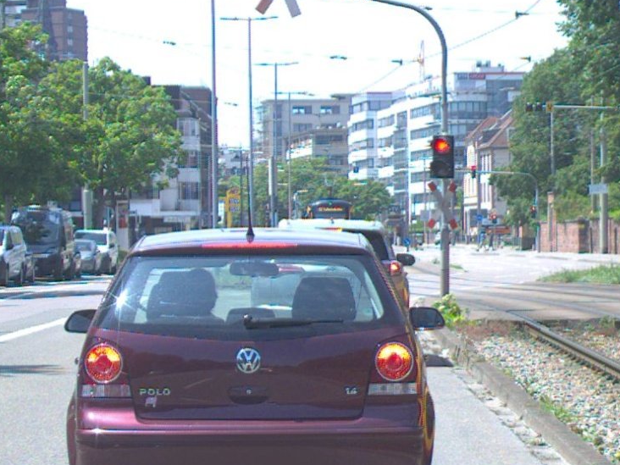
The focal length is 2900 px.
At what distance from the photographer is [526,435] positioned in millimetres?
20899

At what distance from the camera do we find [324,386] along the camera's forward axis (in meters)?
12.1

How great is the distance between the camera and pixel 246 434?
12068mm

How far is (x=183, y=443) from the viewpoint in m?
12.1

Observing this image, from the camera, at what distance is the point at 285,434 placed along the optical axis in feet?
39.5

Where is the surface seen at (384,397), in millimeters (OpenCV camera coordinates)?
(315, 689, 12185)

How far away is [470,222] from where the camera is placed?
1958 inches

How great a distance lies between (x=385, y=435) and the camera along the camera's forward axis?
480 inches

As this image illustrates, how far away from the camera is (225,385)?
12.1 meters

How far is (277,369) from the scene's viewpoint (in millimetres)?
12105
